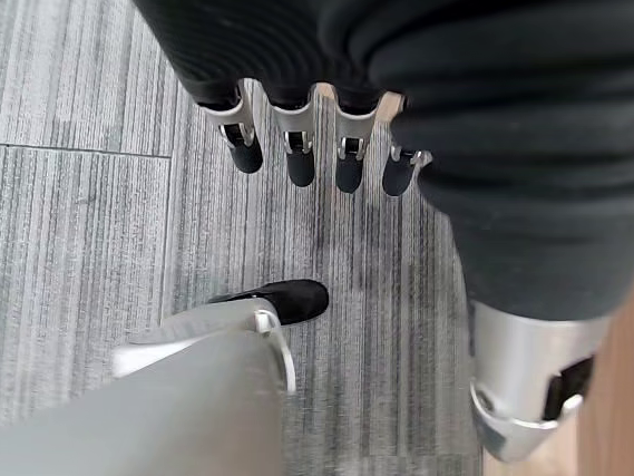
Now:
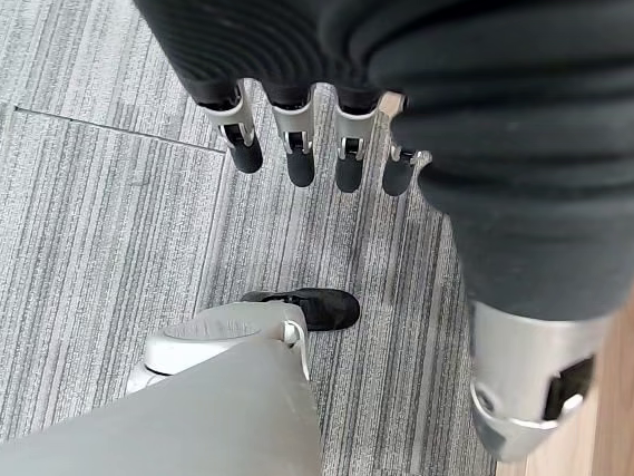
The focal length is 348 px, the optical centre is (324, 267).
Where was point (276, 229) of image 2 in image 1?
[234, 229]
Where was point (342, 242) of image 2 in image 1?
[303, 234]
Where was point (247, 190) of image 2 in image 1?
[199, 193]
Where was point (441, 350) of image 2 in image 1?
[416, 329]
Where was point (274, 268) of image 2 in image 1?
[237, 268]
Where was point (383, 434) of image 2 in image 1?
[367, 420]
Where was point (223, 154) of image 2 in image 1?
[168, 159]
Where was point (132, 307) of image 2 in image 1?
[94, 327]
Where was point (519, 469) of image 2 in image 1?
hidden
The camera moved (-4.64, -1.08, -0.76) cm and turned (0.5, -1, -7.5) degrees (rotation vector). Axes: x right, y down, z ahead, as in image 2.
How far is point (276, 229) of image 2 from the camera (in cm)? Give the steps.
In image 1: (234, 229)
Lens distortion: small
Without the rotation = (234, 229) rotated by (-0.5, 1, 7.5) degrees = (246, 221)
Disparity in x = 246 - 276 = -30 px
Pixels from centre = 246 - 324 = -78 px
Depth = (focal length * move right - pixels from centre * move ahead) / disparity = (348 * (-4.64) - (-78) * (-0.76)) / (-30) = (-1614.72 - 59.28) / (-30) = -1674 / (-30) = 55.8 cm
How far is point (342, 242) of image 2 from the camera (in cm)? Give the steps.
In image 1: (303, 234)
Lens distortion: small
Without the rotation = (303, 234) rotated by (-0.5, 1, 7.5) degrees = (313, 235)
Disparity in x = 313 - 342 = -29 px
Pixels from centre = 313 - 324 = -11 px
Depth = (focal length * move right - pixels from centre * move ahead) / disparity = (348 * (-4.64) - (-11) * (-0.76)) / (-29) = (-1614.72 - 8.36) / (-29) = -1623.08 / (-29) = 56.0 cm
